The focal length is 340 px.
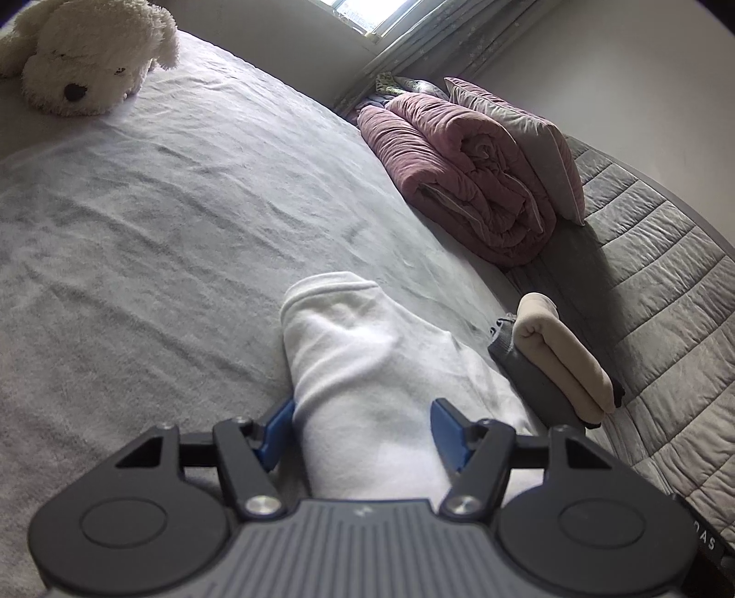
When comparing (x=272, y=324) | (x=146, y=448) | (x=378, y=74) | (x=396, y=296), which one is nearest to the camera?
(x=146, y=448)

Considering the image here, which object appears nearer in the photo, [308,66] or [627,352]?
[627,352]

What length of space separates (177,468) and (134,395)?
0.055 m

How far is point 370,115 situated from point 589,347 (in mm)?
944

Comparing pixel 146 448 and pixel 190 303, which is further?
pixel 190 303

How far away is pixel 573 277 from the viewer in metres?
0.816

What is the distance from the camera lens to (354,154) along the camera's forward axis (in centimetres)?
71.0

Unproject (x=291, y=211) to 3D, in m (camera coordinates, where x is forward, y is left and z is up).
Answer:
(0.290, 0.063, 0.099)

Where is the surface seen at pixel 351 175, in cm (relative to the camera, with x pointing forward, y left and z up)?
(53.5, 1.8, 24.5)

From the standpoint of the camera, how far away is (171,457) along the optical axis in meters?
0.070

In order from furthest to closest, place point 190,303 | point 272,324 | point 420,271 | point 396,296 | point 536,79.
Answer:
point 536,79 → point 420,271 → point 396,296 → point 272,324 → point 190,303

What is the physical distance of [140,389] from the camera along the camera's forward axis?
10.6 cm

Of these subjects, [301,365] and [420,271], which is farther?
[420,271]

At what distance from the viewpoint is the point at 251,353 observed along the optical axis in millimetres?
159

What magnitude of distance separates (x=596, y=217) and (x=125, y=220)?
1.144 meters

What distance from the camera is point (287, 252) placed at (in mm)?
242

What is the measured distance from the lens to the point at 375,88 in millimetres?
1661

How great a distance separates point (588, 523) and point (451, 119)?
83.0 cm

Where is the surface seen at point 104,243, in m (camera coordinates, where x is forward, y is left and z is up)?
(0.130, 0.126, 0.039)

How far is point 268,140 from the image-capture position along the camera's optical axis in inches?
15.55

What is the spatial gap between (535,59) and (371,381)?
2.314m

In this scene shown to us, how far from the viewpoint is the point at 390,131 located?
84.4 centimetres

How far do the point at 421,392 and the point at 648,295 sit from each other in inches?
33.87
